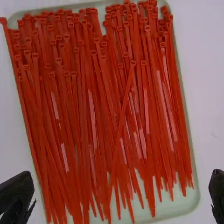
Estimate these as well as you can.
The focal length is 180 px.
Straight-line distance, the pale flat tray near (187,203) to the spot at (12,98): 34.4 cm.
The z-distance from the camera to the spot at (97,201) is 30.5 cm.
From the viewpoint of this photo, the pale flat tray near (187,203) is 31.5 cm away.
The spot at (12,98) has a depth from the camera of 29.2 cm.
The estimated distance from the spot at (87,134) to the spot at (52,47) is 14.6 cm.
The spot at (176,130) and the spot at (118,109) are 10.6 cm apart.
